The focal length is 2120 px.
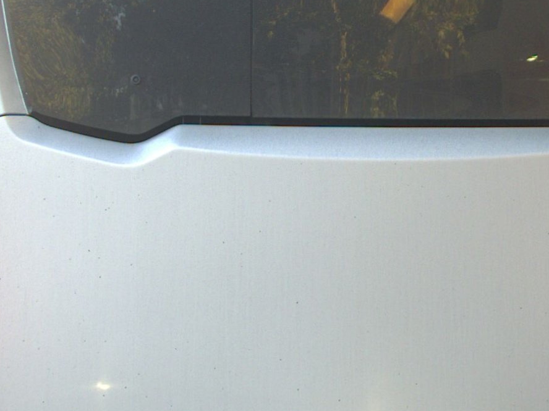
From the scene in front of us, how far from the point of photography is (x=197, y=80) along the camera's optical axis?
18.8ft

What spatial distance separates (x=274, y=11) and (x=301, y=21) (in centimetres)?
8

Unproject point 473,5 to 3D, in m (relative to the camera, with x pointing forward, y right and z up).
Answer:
(5.71, 0.53, 0.53)

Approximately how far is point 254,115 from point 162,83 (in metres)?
0.27

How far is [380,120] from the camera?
18.8ft

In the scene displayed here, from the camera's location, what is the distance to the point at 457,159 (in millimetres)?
5706

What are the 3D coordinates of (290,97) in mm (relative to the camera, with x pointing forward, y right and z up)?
(5793, 42, 294)

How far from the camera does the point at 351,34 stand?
576cm

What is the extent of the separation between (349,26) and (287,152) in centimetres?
38

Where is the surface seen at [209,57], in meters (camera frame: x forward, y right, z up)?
(5.74, -0.18, 0.40)

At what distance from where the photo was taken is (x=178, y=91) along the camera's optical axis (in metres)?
5.72

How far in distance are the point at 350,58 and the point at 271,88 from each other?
9.1 inches

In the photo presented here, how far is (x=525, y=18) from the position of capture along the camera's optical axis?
5.67 metres

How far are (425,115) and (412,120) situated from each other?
0.12ft

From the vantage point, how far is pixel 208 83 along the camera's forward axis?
5719 millimetres

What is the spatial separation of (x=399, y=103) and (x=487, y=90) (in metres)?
0.24

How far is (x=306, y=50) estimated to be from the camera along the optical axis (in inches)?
226

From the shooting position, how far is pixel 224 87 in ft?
18.8
